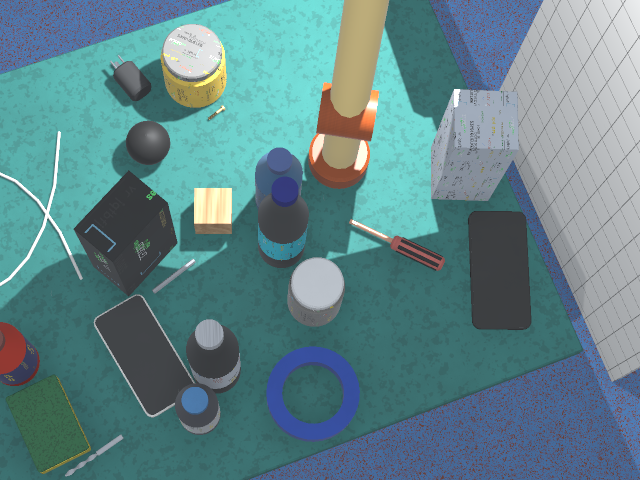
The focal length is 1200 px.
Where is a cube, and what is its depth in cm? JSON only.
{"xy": [213, 210], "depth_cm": 149.6}
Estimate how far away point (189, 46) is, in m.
1.501
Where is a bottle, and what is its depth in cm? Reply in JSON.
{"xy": [198, 409], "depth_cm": 134.9}
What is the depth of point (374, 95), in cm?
138.6
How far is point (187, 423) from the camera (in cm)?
138.0
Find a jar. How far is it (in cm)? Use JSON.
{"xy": [315, 291], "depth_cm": 141.7}
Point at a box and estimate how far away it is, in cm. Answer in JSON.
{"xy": [127, 233], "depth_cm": 135.2}
